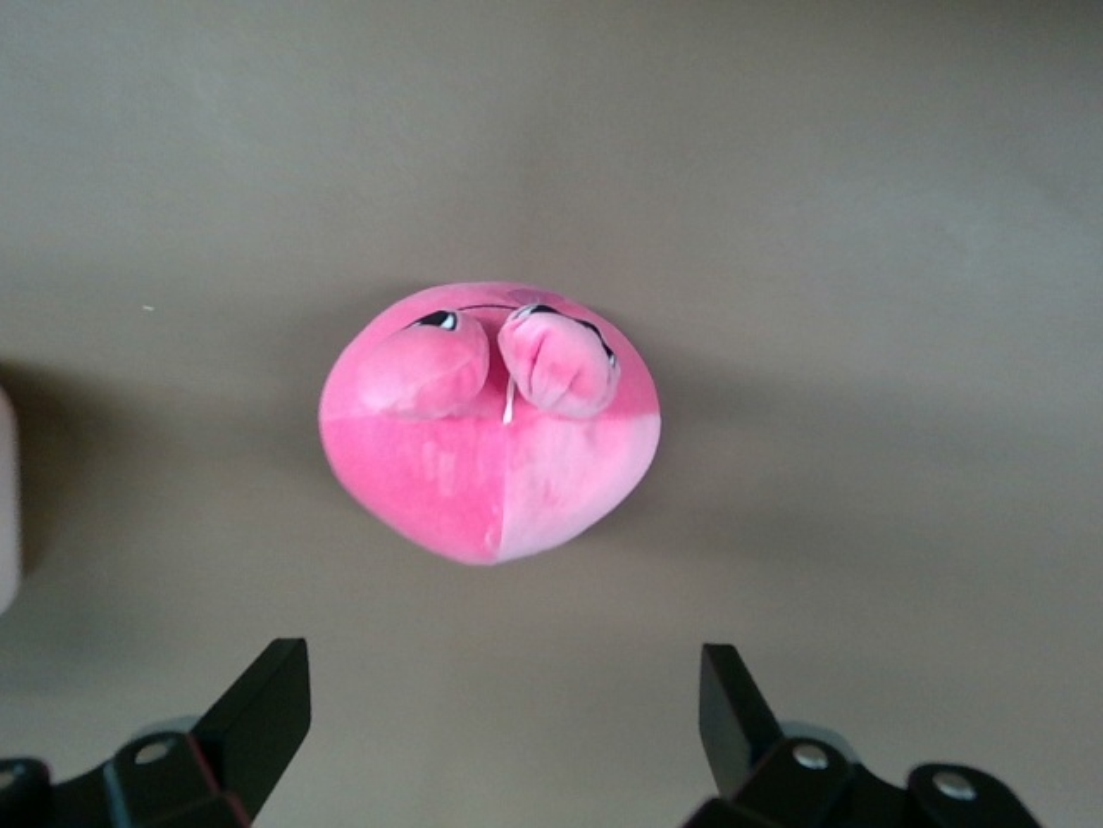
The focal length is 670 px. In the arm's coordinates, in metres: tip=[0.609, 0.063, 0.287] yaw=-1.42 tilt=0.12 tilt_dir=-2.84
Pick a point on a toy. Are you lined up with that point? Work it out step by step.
Toy: at (490, 440)
Going straight down, the gripper lands at: (523, 464)
Error right in the picture: about -0.015 m
Error up in the picture: about 0.012 m
Picture right, in the arm's axes = (cos(yaw), sin(yaw)) = (cos(-1.42), sin(-1.42)) = (0.150, -0.989)
Picture up, in the arm's axes = (-sin(yaw), cos(yaw)) = (0.989, 0.150)
Move = error right * picture right + error up * picture up = -0.015 * (0.150, -0.989) + 0.012 * (0.989, 0.150) = (0.010, 0.017) m
Target = tip + move = (0.609, 0.063) + (0.010, 0.017) = (0.619, 0.080) m
Length of the move = sqrt(0.010^2 + 0.017^2) = 0.01972 m
Lined up (within 0.02 m)? 0.01972 < 0.02, so yes
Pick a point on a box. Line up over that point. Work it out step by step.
Box: at (7, 501)
Going straight down, the gripper lands at: (523, 464)
Error right in the picture: about -0.340 m
Error up in the picture: about -0.055 m
Picture right, in the arm's axes = (cos(yaw), sin(yaw)) = (cos(-1.42), sin(-1.42)) = (0.150, -0.989)
Picture up, in the arm's axes = (-sin(yaw), cos(yaw)) = (0.989, 0.150)
Move = error right * picture right + error up * picture up = -0.340 * (0.150, -0.989) + (-0.055) * (0.989, 0.150) = (-0.105, 0.328) m
Target = tip + move = (0.609, 0.063) + (-0.105, 0.328) = (0.504, 0.391) m
Length of the move = sqrt((-0.105)^2 + 0.328^2) = 0.344 m
Lined up to begin with (within 0.02 m)? 0.344 >= 0.02, so no
